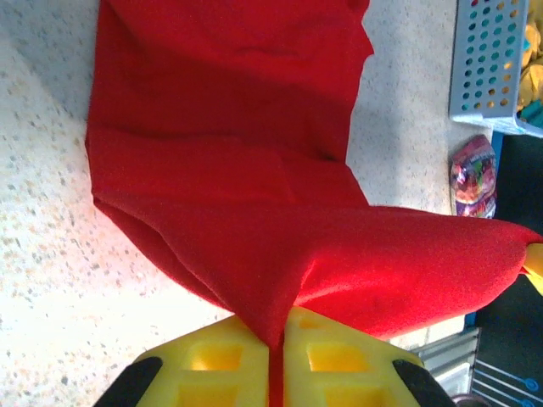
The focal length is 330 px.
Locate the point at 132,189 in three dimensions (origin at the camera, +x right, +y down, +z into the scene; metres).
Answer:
(-0.082, -0.008, 0.194)

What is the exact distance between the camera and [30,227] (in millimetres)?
186

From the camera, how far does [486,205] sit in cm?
48.2

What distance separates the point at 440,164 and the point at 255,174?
1.081 feet

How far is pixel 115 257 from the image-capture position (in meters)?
0.216

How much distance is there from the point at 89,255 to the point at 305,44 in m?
0.232

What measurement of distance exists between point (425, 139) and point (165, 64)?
348 mm

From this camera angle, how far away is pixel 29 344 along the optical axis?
19.2 centimetres

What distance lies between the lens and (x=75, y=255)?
20.1cm

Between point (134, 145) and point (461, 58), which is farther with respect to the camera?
point (461, 58)

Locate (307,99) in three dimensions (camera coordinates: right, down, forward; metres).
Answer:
(0.031, -0.090, 0.288)

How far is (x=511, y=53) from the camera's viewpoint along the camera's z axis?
39.6 centimetres

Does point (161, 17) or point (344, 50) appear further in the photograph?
point (344, 50)

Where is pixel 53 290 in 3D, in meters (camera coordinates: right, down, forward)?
(-0.131, 0.053, 0.197)

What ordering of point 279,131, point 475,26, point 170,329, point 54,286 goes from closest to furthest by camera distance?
1. point 54,286
2. point 170,329
3. point 279,131
4. point 475,26

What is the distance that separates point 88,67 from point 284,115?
14.5cm

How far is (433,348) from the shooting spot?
51.0 cm

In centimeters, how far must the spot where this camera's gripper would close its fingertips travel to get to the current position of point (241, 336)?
2.3

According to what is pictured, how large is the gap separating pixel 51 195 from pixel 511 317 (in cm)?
69.9

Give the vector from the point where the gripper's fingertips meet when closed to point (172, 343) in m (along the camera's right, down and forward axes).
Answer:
(-0.022, -0.005, -0.024)

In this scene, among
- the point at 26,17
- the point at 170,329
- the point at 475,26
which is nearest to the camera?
the point at 26,17

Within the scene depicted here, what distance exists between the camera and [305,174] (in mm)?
287

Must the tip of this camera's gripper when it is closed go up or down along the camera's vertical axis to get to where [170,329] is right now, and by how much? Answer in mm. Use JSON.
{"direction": "down", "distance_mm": 60}

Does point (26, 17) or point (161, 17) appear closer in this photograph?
point (26, 17)

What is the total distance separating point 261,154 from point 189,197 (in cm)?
7.1

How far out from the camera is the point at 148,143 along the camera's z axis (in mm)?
209

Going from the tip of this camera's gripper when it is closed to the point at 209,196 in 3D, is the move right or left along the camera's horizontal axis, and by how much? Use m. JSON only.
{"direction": "left", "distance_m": 0.043}
